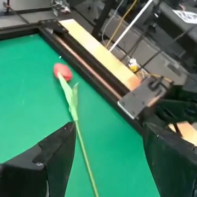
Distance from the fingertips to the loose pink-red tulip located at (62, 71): 297 mm.
